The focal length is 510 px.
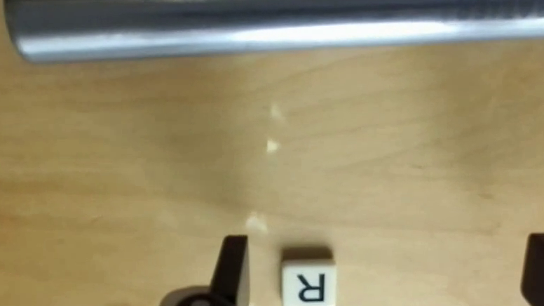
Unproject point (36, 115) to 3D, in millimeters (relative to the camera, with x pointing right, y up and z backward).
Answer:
(-69, 11, -155)

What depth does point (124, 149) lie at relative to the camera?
15.9 centimetres

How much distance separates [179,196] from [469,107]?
95mm

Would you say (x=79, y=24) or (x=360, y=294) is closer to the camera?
(x=79, y=24)

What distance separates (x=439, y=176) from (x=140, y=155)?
9.5cm

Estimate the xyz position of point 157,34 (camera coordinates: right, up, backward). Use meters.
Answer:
(-0.028, 0.029, -0.132)

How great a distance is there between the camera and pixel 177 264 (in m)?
0.171

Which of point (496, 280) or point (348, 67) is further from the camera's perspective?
point (496, 280)

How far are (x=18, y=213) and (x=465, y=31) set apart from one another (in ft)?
0.466

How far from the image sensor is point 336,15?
131mm

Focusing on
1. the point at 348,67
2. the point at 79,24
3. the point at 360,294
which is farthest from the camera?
the point at 360,294

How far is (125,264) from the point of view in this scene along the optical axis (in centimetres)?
17.0

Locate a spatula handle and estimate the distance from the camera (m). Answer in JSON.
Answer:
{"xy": [324, 12], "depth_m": 0.130}

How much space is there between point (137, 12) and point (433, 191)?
0.343 feet

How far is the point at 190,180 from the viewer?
16.3cm

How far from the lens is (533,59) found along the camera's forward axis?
6.14 inches

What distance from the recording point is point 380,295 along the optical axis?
177 millimetres

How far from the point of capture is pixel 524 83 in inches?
6.22
